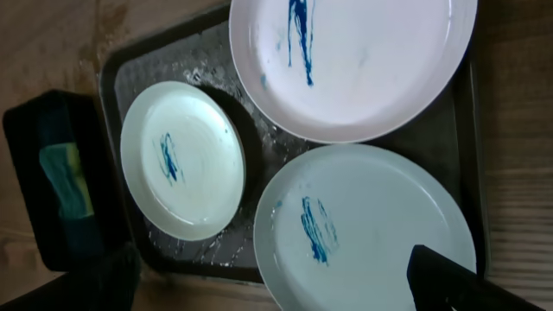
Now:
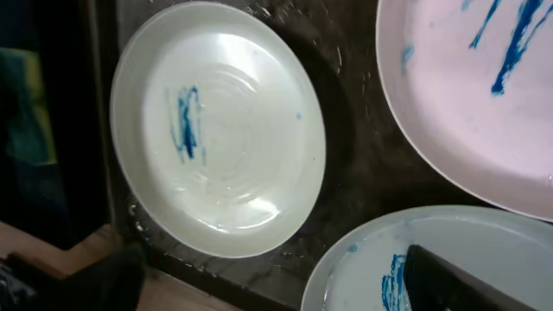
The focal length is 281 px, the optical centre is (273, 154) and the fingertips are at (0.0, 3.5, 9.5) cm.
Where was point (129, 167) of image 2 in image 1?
[139, 199]
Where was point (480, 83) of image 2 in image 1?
[301, 82]
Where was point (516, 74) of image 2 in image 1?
[314, 73]
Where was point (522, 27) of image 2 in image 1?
[305, 51]
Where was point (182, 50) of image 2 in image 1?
[156, 114]
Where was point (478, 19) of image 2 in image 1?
[286, 53]
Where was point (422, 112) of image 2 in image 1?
[283, 107]
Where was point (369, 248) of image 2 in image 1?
[288, 200]
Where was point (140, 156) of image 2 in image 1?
[145, 189]
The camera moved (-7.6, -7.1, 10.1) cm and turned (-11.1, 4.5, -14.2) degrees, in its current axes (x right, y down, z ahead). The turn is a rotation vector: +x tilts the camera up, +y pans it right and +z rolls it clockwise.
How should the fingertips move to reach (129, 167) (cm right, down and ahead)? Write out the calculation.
Same point in image 1: (139, 199)
Lens distortion: small
Corrected for the turn = (139, 199) rotated by (11.1, -4.5, 14.2) degrees = (111, 107)
Parallax in y = 107 - 167 = -60 px
Pixels from centre = 107 - 154 = -47 px
Depth = (focal length · move down - pixels from centre · move ahead) / parallax = (281 · (-7.1) - (-47) · 10.1) / (-60) = (-1995.1 - (-474.7)) / (-60) = -1520.4 / (-60) = 25.3 cm
Right of the camera = (x - centre x) · depth / focal length = (129 - 273) · 25.3 / 281 = -13.0 cm
Down from the camera = (y - centre y) · depth / focal length = (167 - 154) · 25.3 / 281 = 1.2 cm
Offset = (right, down, depth) - fingertips = (-13.0, 1.2, 25.3) - (0.0, 3.5, 9.5) = (-13.0, -2.3, 15.8) cm
Is that point where the fingertips would close? no
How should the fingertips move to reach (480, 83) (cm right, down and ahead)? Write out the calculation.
Same point in image 1: (301, 82)
Lens distortion: small
Corrected for the turn = (301, 82) rotated by (11.1, -4.5, 14.2) degrees = (305, 29)
Parallax in x = 305 - 480 = -175 px
Pixels from centre = 305 - 273 = 32 px
Depth = (focal length · move right - pixels from centre · move ahead) / parallax = (281 · (-7.6) - 32 · 10.1) / (-175) = (-2135.6 - 323.2) / (-175) = -2458.8 / (-175) = 14.1 cm
Right of the camera = (x - centre x) · depth / focal length = (480 - 273) · 14.1 / 281 = 10.4 cm
Down from the camera = (y - centre y) · depth / focal length = (83 - 154) · 14.1 / 281 = -3.6 cm
Offset = (right, down, depth) - fingertips = (10.4, -3.6, 14.1) - (0.0, 3.5, 9.5) = (10.4, -7.1, 4.6) cm
Is that point where the fingertips would close? no
